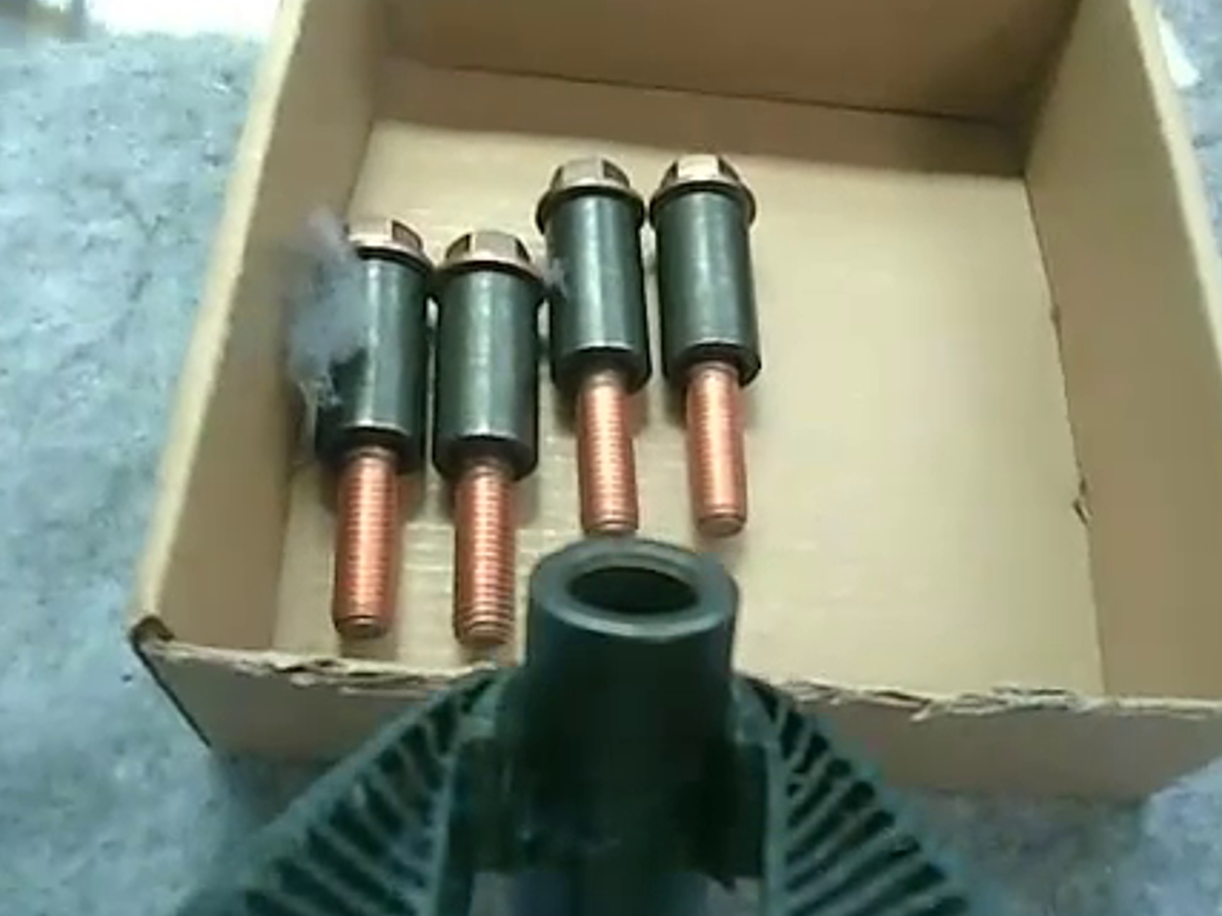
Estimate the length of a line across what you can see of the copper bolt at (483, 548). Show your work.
Actual size: about 3.1 cm
Edges: (483, 459), (483, 645)
Size in the image = 645 - 459 = 186 px
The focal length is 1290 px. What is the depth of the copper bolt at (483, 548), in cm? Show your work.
Distance from the camera = focal length * actual size / size in the image = 1290 * 3.1 / 186 = 21.5 cm
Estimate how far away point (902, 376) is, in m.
0.245
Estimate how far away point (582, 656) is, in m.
0.105
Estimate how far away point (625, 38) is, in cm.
26.3
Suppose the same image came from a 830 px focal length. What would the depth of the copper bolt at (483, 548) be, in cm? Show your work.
Distance from the camera = focal length * actual size / size in the image = 830 * 3.1 / 186 = 13.8 cm
